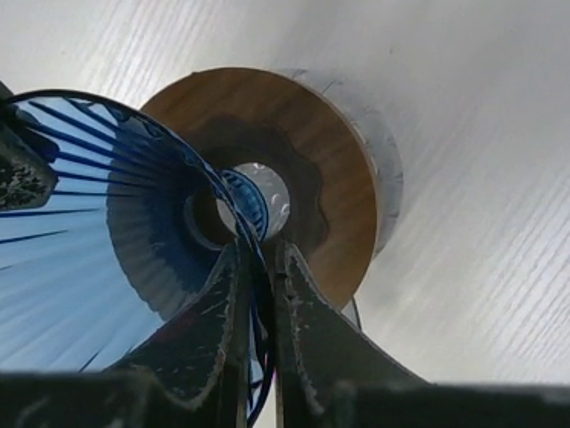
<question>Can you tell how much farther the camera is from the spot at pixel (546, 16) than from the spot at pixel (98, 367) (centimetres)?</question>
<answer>Around 8.8 cm, I think.</answer>
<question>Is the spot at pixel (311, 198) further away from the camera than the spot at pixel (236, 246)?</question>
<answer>yes</answer>
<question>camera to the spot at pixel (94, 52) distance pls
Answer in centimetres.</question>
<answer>Approximately 32.7 cm.</answer>
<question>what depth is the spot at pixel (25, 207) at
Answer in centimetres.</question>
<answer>I'd estimate 15.3 cm.</answer>
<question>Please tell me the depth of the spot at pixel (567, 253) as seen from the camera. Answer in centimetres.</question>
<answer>The spot at pixel (567, 253) sits about 28.5 cm away.</answer>
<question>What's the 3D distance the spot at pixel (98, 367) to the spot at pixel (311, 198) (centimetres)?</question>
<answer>Around 8.4 cm.</answer>
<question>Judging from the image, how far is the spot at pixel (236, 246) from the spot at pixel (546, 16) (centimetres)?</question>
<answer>Roughly 20.6 cm.</answer>
